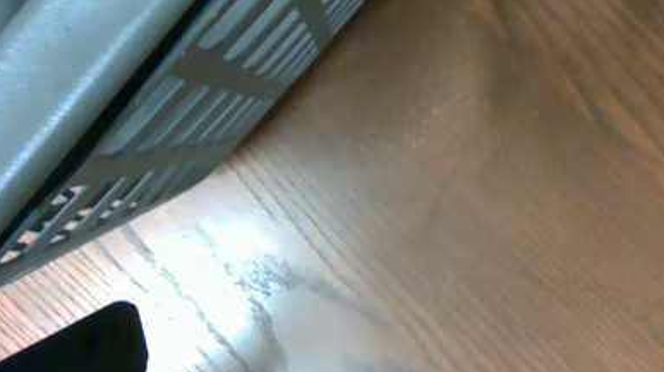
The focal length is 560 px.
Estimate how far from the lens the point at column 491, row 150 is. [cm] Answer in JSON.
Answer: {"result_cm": 34.0}
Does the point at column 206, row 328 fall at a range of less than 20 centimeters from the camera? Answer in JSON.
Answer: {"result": false}
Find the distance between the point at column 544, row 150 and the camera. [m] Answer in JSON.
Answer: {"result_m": 0.336}
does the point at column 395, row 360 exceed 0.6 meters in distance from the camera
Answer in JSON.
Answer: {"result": false}
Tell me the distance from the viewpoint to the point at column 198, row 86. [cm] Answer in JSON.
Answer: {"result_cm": 16.6}
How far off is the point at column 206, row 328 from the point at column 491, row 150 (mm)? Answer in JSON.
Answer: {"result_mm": 210}
